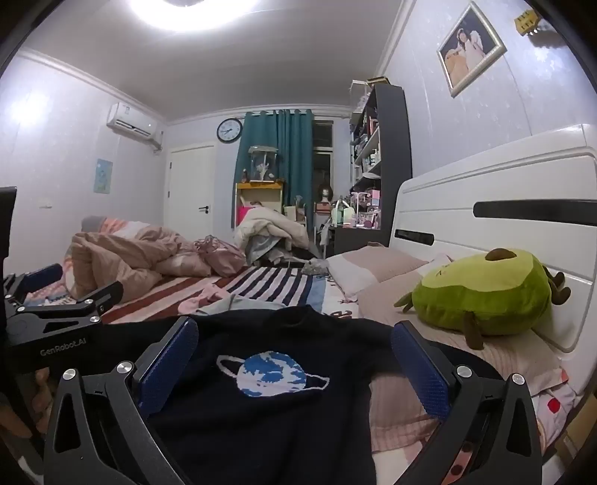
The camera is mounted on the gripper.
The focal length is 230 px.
[request] Which is closer to the camera if you compare pixel (360, 98) and pixel (306, 172)?
[reply] pixel (360, 98)
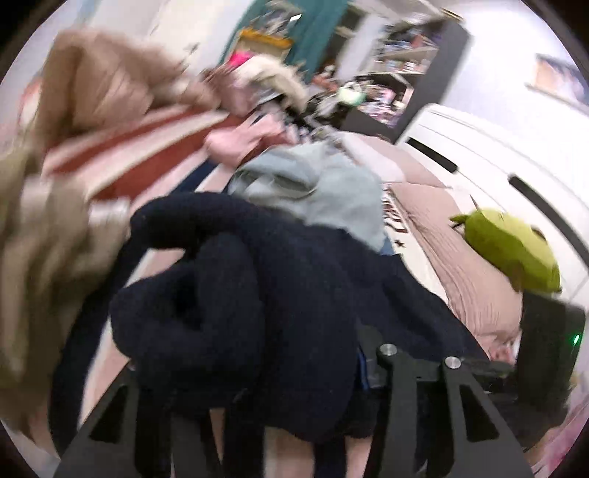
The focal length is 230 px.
[request] Which is closer to the camera if you compare pixel (411, 72) and pixel (302, 140)?
[reply] pixel (302, 140)
